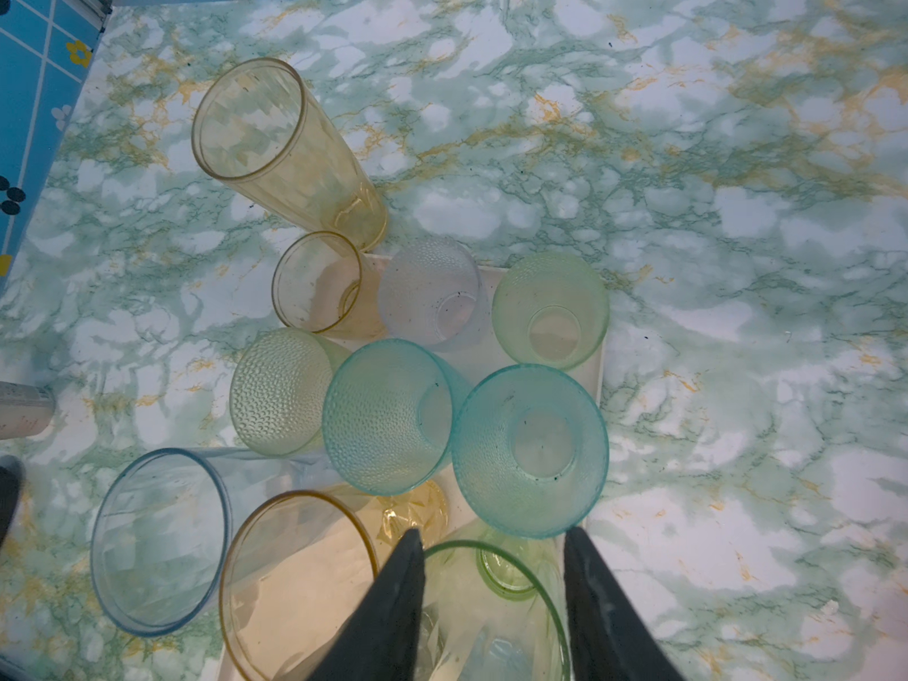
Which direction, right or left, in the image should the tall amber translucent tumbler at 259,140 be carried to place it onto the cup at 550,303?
right
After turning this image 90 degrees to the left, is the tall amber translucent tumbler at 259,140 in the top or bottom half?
bottom
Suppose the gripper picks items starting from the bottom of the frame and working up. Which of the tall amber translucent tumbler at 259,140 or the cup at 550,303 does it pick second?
the tall amber translucent tumbler
